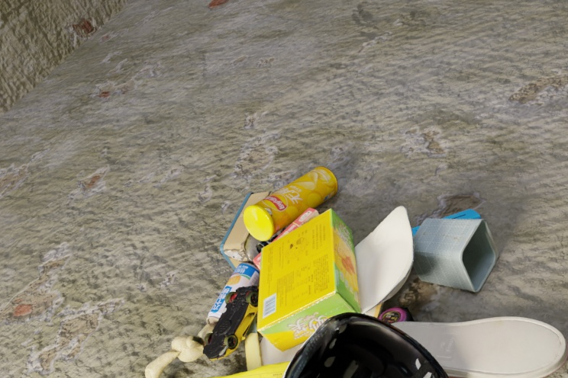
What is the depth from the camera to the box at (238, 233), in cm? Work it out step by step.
Edge pixels: (249, 193), (233, 268)
Real size parallel to the image plane ~ 15.3 cm
Size in pixels = sqrt((249 - 233)**2 + (268 - 193)**2) = 77 px
Focal length ~ 700 px
Depth = focal length * real size / size in pixels = 700 * 15.3 / 77 = 139.1 cm
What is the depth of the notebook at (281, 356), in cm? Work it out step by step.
Edge pixels: (260, 349), (379, 315)
Real size parallel to the image plane ~ 20.3 cm
Size in pixels = sqrt((379 - 260)**2 + (349 - 315)**2) = 124 px
Depth = focal length * real size / size in pixels = 700 * 20.3 / 124 = 114.6 cm
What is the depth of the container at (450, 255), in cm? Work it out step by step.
Edge pixels: (414, 256), (497, 256)
Real size parallel to the image plane ~ 13.3 cm
Size in pixels = 497 - 414 = 83 px
Depth = focal length * real size / size in pixels = 700 * 13.3 / 83 = 112.2 cm
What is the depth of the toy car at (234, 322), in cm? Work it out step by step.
Edge pixels: (252, 285), (215, 360)
Real size parallel to the image plane ~ 14.2 cm
Size in pixels = sqrt((252 - 215)**2 + (360 - 285)**2) = 84 px
Depth = focal length * real size / size in pixels = 700 * 14.2 / 84 = 118.3 cm
